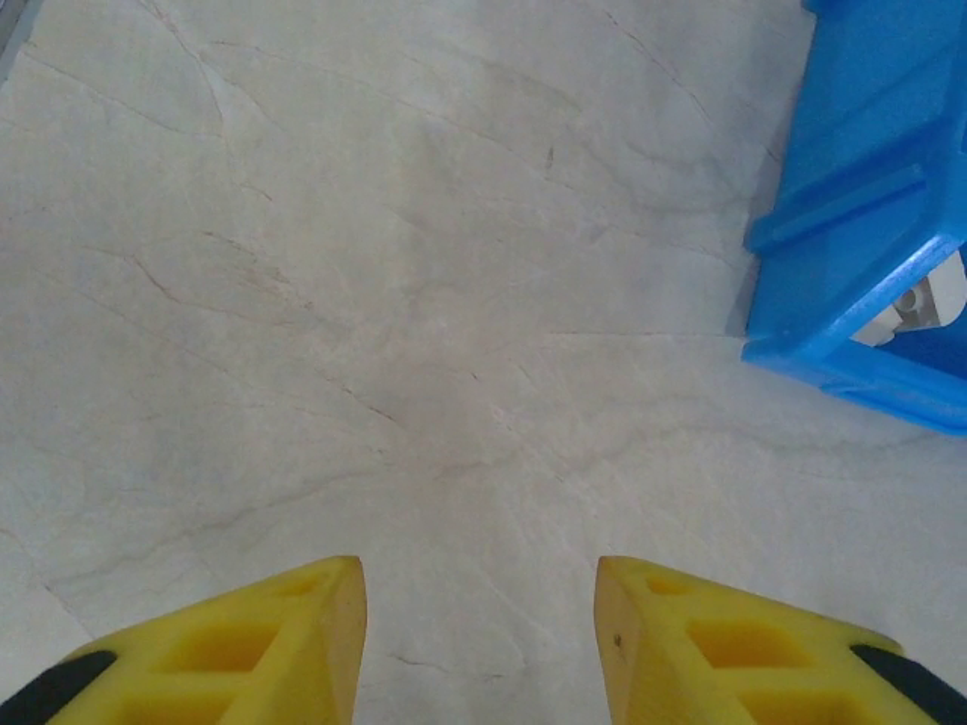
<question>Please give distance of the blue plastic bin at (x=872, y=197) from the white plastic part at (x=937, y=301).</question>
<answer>94 mm</answer>
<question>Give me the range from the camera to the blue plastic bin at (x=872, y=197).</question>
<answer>208 mm</answer>
